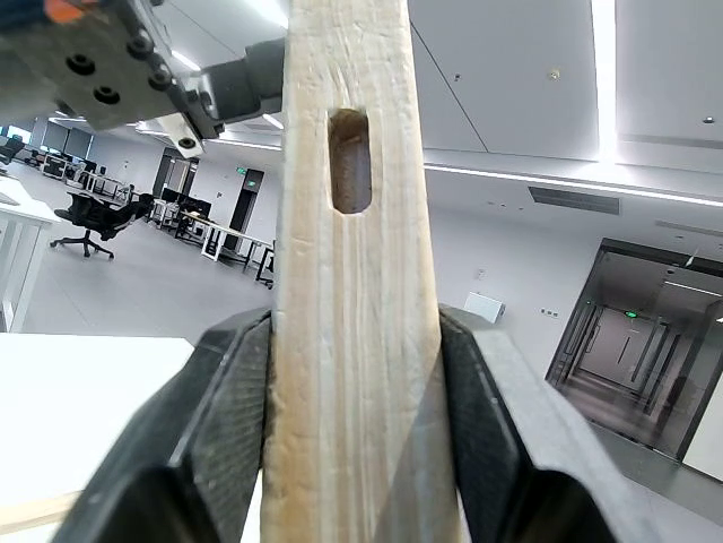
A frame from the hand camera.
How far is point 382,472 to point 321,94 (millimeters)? 102
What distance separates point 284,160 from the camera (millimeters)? 98
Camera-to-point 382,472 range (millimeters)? 73
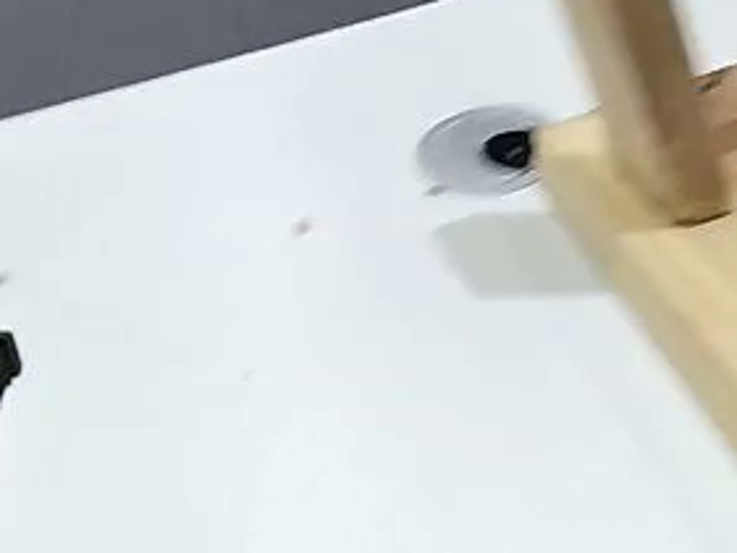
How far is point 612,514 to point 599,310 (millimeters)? 74
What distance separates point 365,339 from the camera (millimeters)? 268
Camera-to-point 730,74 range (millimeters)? 284
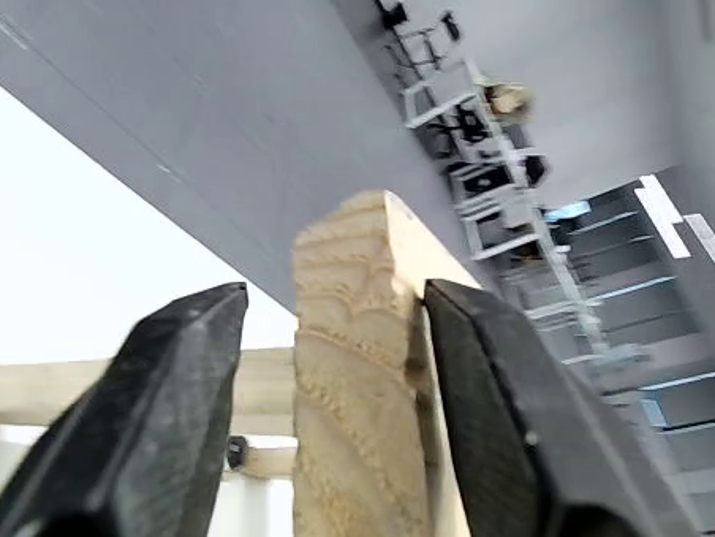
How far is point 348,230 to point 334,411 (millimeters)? 40
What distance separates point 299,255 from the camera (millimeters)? 110
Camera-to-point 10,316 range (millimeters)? 238
